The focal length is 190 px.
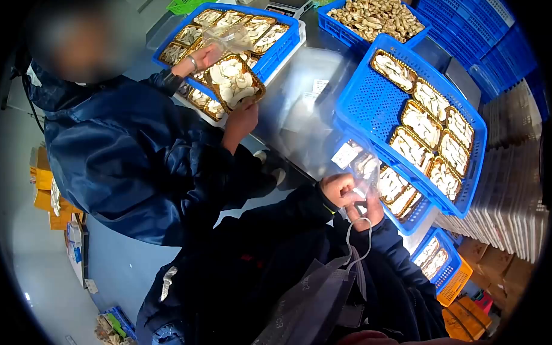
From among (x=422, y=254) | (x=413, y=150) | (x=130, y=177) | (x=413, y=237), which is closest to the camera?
(x=130, y=177)

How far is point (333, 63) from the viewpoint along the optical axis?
2.079ft

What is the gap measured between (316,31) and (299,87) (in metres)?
0.440

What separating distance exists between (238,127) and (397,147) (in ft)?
1.553

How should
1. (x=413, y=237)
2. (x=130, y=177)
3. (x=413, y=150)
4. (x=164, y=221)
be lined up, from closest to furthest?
(x=130, y=177), (x=164, y=221), (x=413, y=150), (x=413, y=237)

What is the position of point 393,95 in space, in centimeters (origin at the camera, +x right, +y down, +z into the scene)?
(41.6, -26.4, 51.5)

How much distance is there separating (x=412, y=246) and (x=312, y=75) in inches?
32.12

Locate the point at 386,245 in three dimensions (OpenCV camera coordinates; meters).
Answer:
(0.237, 0.160, 0.324)

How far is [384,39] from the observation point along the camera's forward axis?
0.431m

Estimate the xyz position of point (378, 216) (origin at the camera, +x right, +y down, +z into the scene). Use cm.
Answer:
(21.5, 9.4, 34.0)

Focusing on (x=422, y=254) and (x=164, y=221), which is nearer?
(x=164, y=221)

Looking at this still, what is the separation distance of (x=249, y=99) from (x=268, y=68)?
21.8cm

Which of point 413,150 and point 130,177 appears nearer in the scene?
point 130,177

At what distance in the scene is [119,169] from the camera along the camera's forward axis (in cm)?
21.5

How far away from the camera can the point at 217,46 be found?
50.8cm

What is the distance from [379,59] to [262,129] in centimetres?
55.2

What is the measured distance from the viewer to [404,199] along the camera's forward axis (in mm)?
537

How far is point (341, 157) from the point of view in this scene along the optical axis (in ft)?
1.372

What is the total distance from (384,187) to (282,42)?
0.604 m

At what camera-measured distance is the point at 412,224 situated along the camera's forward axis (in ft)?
1.650

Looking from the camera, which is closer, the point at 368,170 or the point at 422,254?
the point at 368,170

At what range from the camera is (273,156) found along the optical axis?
1518mm

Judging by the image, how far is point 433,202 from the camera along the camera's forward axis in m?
0.459
